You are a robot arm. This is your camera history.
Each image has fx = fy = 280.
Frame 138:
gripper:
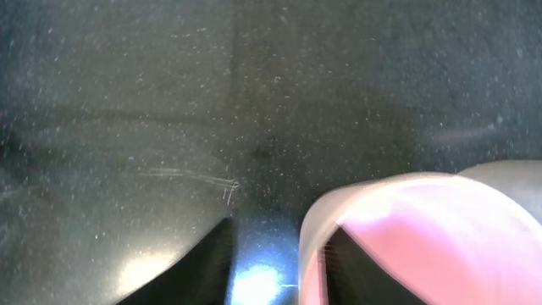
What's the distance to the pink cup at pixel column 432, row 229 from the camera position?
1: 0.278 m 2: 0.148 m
2
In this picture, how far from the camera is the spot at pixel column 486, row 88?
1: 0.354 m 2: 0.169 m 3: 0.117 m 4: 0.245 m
2
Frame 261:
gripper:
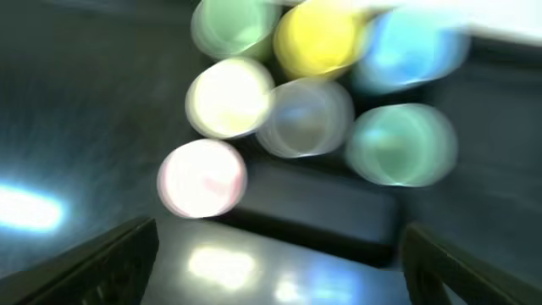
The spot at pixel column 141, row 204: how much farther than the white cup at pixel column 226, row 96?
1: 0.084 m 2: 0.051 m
1
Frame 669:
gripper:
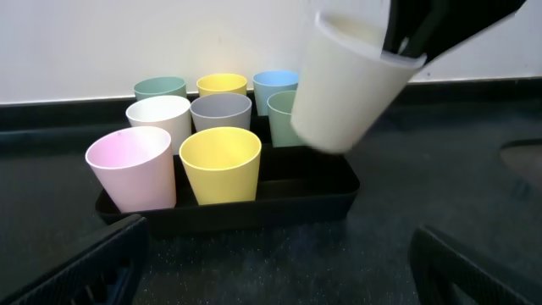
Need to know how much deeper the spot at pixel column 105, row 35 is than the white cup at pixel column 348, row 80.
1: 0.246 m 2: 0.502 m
1
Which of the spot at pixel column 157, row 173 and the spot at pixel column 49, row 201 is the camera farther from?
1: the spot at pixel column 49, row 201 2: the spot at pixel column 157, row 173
1
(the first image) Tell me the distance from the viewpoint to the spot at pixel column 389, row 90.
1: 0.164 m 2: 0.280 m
1
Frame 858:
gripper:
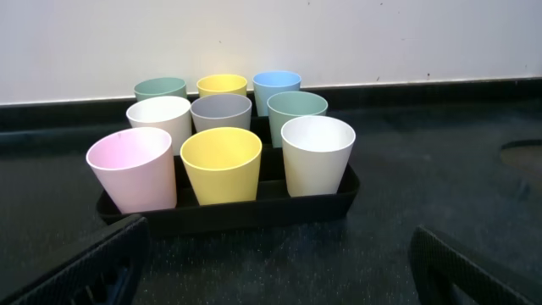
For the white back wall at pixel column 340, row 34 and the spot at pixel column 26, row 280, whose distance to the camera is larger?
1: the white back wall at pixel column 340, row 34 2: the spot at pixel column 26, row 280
1
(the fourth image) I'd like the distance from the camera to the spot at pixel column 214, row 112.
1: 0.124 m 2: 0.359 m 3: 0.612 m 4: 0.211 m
2
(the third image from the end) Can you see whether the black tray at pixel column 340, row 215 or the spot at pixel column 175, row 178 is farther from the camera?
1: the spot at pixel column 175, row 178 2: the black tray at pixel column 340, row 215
2
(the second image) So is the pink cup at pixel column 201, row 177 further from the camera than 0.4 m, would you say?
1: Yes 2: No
2
